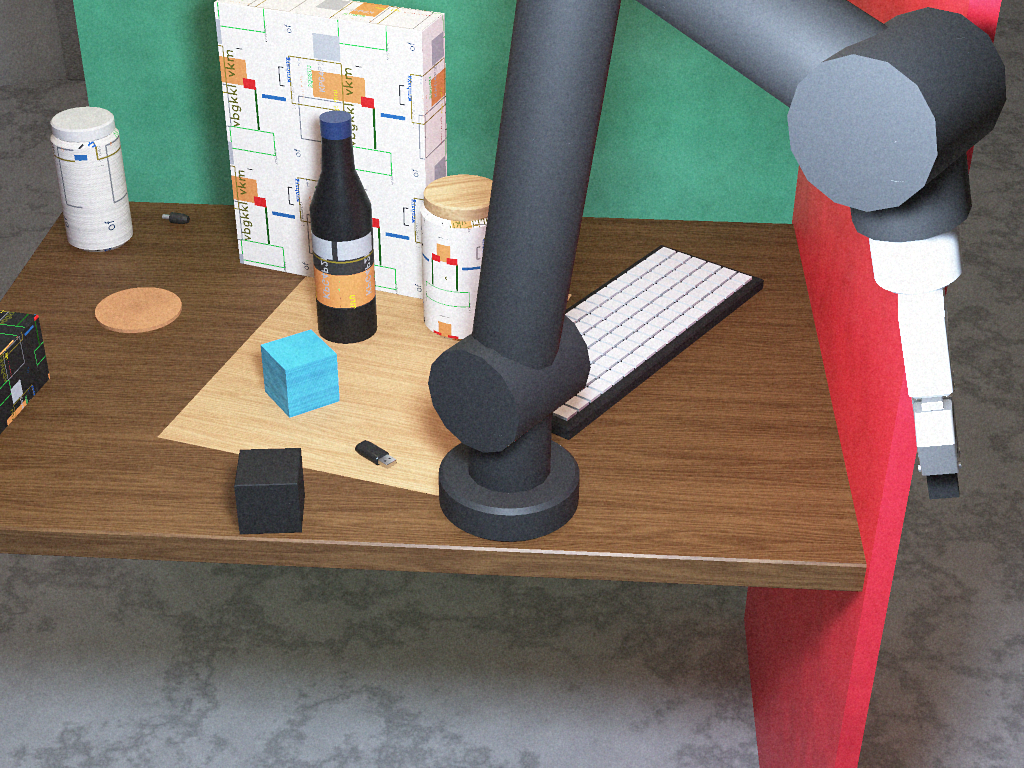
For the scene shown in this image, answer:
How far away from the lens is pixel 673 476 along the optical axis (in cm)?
133.4

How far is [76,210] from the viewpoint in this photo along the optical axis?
5.399 ft

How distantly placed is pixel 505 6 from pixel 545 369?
72.4cm

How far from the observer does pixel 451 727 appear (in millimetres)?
1918

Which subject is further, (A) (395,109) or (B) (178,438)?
(A) (395,109)

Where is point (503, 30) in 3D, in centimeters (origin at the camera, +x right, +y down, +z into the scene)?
(-1.0, -41.9, 179.2)

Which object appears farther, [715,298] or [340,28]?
[715,298]

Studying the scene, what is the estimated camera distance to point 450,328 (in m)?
1.511

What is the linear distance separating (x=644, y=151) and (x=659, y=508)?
2.276 feet

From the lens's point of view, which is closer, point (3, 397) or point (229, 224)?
point (3, 397)

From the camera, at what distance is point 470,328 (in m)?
1.509

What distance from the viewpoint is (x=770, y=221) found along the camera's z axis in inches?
75.07

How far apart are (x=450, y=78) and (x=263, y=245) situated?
13.88 inches

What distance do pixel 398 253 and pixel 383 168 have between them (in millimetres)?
95

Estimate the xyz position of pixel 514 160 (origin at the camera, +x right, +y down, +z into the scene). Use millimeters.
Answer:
(2, -160, 1080)

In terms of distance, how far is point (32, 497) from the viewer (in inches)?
51.22

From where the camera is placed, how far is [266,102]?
1537mm
